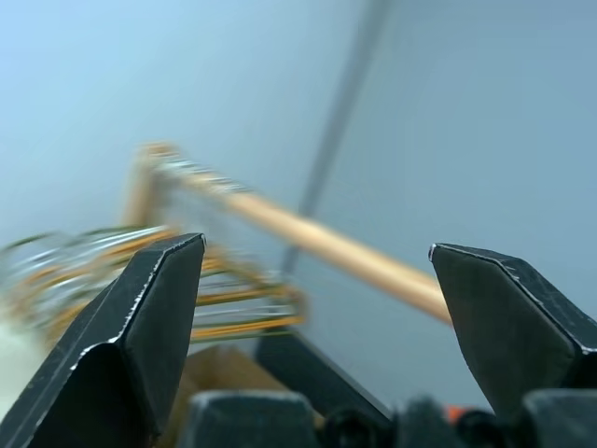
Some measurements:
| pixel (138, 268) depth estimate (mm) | 72 |
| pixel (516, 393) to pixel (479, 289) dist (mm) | 21 |
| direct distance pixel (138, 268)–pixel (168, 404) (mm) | 27 |
